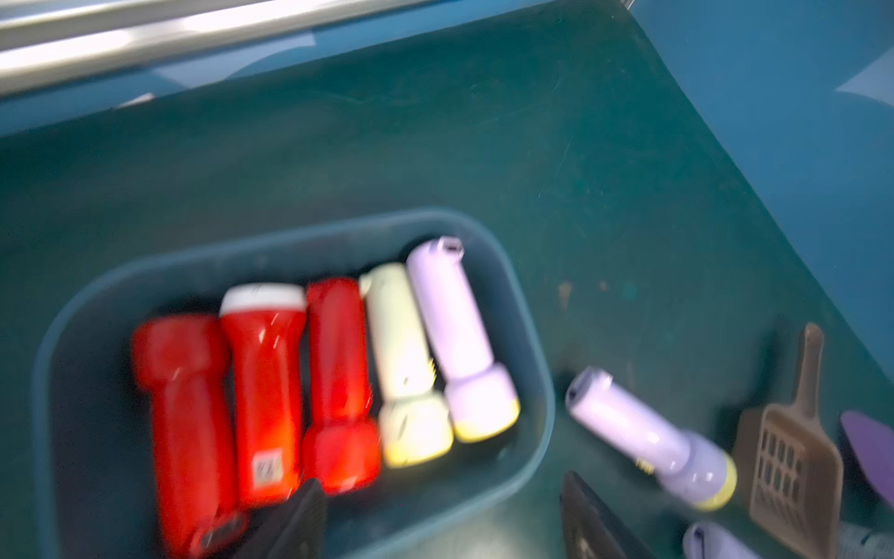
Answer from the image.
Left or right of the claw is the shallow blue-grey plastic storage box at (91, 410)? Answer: left
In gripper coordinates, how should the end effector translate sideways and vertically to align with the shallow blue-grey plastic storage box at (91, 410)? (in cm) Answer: left: 17.3 cm, down: 3.0 cm
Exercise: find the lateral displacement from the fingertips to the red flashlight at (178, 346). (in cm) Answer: left: 14.5 cm
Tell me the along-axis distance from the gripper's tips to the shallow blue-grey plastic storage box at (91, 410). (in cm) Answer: 5.0 cm
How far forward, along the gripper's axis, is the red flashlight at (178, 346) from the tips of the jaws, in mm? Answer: 78 mm
